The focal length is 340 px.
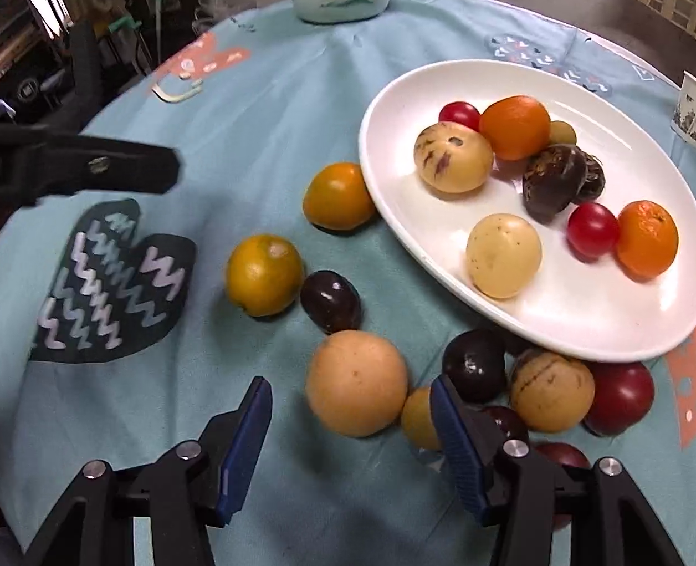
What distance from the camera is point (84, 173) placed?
81 millimetres

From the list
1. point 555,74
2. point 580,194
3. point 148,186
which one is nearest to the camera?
point 148,186

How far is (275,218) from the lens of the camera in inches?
7.95

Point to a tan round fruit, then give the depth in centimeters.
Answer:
(357,383), 12.6 centimeters

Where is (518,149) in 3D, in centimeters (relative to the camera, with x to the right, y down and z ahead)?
(9.5, -7.6, 16.4)

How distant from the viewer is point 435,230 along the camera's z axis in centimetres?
17.8

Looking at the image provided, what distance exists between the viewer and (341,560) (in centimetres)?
11.3

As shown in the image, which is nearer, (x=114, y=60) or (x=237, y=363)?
(x=237, y=363)

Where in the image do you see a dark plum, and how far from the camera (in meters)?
(330, 301), 0.150 meters

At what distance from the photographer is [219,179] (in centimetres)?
22.3

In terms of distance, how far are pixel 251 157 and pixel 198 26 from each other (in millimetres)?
1177

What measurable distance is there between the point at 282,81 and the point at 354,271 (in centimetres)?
22.4

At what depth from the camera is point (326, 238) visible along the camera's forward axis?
7.59 inches

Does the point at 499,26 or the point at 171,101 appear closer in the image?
the point at 171,101

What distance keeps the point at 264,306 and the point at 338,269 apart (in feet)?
0.156

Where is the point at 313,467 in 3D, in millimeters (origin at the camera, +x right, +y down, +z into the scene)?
(-15, 82, 135)

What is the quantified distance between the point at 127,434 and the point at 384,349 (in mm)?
146

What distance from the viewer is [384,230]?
0.193 meters

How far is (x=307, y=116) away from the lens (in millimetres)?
249
